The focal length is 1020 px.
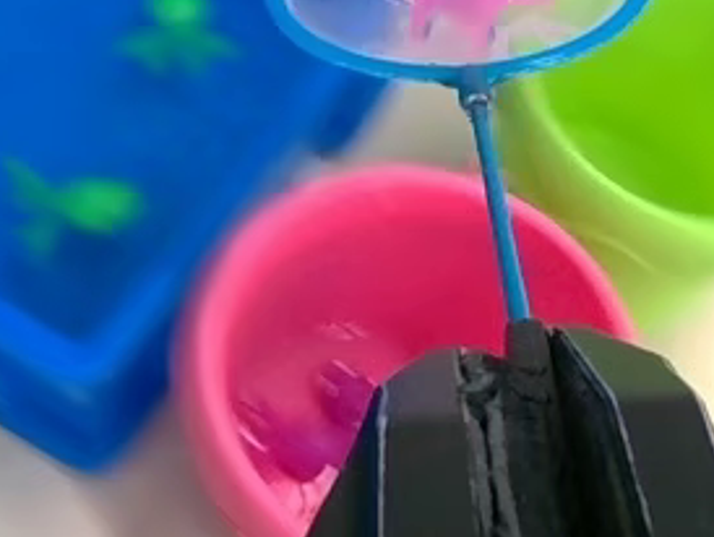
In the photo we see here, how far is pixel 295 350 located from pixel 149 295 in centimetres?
5.4

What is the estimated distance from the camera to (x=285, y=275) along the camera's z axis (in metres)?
0.29

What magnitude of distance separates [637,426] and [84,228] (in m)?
0.29

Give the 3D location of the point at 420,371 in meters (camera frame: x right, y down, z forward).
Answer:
(0.005, 0.008, 0.080)

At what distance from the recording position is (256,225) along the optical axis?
278mm

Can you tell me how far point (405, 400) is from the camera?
0.07 m

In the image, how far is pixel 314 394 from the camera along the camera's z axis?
313 mm

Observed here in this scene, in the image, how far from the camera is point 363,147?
0.37m

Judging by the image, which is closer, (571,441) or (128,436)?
(571,441)

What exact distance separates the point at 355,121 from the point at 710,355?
0.15m

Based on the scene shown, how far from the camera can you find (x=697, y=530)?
0.06 metres

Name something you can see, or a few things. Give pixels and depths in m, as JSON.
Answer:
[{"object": "pink fish", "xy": [311, 423], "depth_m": 0.310}]

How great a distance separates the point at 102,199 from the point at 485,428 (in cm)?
28.8

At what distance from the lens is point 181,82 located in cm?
37.4

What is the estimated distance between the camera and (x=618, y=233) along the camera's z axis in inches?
11.81

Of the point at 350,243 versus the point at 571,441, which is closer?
the point at 571,441

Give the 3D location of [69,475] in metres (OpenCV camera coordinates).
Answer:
(-0.086, 0.062, 0.311)
